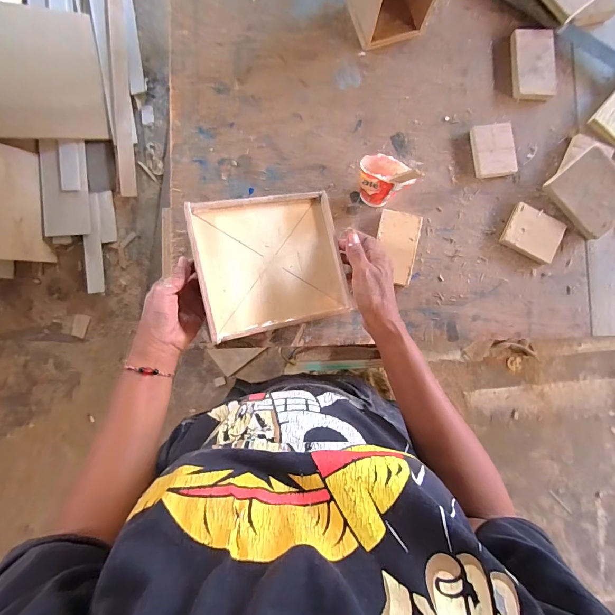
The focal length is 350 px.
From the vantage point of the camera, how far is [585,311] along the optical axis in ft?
1.59

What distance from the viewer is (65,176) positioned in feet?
4.04

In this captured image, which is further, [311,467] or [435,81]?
[435,81]

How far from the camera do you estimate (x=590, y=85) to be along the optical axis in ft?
1.65

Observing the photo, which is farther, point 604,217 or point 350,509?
point 604,217

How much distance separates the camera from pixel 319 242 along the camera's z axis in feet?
1.50

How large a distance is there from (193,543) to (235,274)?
0.910 feet

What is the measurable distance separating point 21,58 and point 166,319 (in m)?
1.41

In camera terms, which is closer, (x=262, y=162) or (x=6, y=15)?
(x=262, y=162)

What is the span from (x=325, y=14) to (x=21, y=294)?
4.429 ft

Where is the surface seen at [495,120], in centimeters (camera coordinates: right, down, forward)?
(26.8, -26.5, 49.1)

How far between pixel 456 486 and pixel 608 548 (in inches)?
67.31

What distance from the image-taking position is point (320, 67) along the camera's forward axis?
48.6cm

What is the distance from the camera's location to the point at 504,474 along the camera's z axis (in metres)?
1.36

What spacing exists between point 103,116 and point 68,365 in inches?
36.49

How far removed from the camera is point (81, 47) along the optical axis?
1238 millimetres

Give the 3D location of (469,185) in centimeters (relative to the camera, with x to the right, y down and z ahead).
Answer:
(22.9, -17.3, 48.8)

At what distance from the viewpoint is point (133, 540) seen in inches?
8.03

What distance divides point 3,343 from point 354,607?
1.55 meters

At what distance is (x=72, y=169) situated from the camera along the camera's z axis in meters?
1.23

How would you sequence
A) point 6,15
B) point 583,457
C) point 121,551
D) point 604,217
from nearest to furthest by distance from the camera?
point 121,551 < point 604,217 < point 6,15 < point 583,457

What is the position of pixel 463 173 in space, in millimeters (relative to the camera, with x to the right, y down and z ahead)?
(220, -189, 488)

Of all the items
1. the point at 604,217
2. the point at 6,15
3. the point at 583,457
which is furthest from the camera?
the point at 583,457
